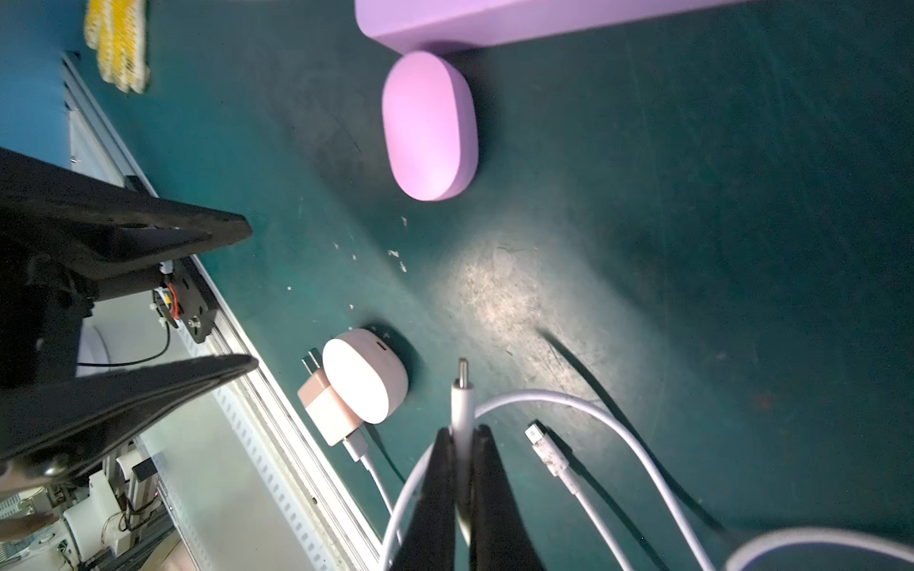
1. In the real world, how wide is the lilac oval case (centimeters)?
4.4 cm
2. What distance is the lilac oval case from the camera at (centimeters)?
14.1 cm
